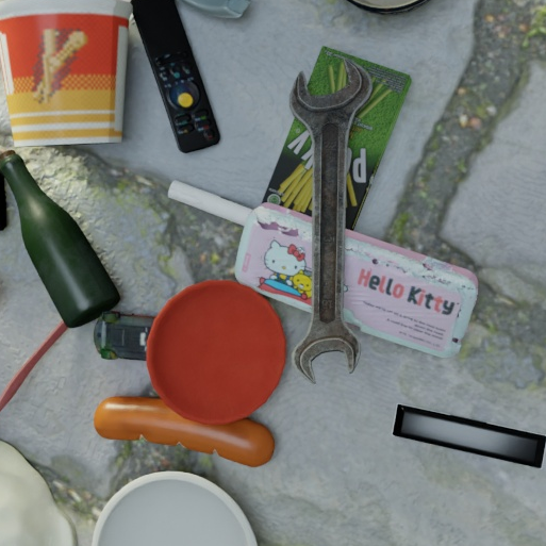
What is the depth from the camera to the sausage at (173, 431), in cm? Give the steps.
Opposite edges: (94, 412), (275, 447)
True size across the line of sight: about 16.1 cm
Size in pixels = sqrt((275 - 94)^2 + (447 - 412)^2) = 184 px
Focal length: about 980 px
Depth = focal length * true size / size in pixels = 980 * 16.1 / 184 = 85.8 cm
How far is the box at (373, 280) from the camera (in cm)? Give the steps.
Opposite edges: (240, 242), (469, 320)
True size across the line of sight: about 20.2 cm
Size in pixels = sqrt((469 - 240)^2 + (320 - 242)^2) = 242 px
Depth = focal length * true size / size in pixels = 980 * 20.2 / 242 = 81.8 cm
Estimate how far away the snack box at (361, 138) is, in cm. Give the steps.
Opposite edges: (367, 60), (308, 214)
True size across the line of sight: about 14.3 cm
Size in pixels = sqrt((367 - 308)^2 + (214 - 60)^2) = 165 px
Depth = focal length * true size / size in pixels = 980 * 14.3 / 165 = 84.9 cm
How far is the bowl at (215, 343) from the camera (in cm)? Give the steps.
Opposite edges: (215, 279), (215, 425)
True size across the line of sight: about 12.5 cm
Size in pixels = 425 - 279 = 146 px
Depth = focal length * true size / size in pixels = 980 * 12.5 / 146 = 83.9 cm
